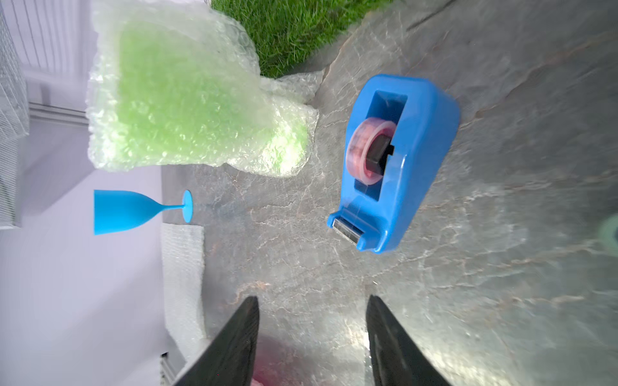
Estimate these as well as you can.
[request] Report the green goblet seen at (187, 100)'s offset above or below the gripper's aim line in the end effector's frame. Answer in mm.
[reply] 72 millimeters up
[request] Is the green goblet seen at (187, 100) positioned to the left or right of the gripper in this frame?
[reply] Left
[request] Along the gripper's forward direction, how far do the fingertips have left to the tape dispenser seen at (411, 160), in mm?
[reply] About 60 millimeters
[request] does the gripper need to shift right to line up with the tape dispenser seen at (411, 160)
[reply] Yes
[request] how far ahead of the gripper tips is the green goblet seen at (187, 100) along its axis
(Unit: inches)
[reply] About 3.7 inches
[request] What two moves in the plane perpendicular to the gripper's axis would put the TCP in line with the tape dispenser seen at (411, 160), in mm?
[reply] 58 millimeters right / 44 millimeters up
